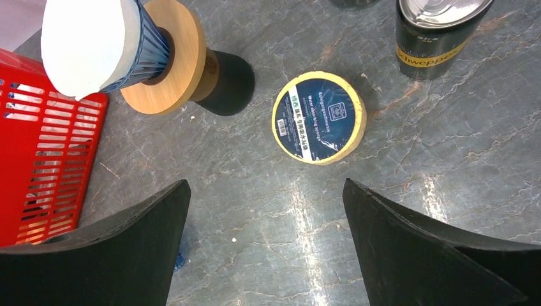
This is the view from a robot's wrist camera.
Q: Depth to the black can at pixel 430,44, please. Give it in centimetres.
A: 19.3 centimetres
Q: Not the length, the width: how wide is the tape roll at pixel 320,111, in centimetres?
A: 10.8 centimetres
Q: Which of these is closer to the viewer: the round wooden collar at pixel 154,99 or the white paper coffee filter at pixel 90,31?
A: The white paper coffee filter
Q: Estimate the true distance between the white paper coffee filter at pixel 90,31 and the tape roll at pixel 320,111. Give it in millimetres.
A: 226 millimetres
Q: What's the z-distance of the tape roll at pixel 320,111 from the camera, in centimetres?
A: 31.2 centimetres
